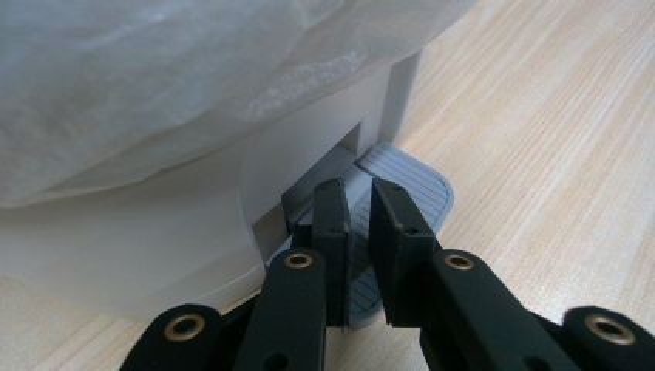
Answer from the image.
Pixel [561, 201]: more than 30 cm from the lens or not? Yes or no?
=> no
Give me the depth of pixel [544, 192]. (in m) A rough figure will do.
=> ~0.14 m
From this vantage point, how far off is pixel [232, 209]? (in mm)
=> ~68 mm
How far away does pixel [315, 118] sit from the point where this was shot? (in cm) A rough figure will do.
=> ~8 cm
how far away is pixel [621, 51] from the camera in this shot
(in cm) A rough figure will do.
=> ~19 cm
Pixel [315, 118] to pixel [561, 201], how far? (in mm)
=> ~114 mm
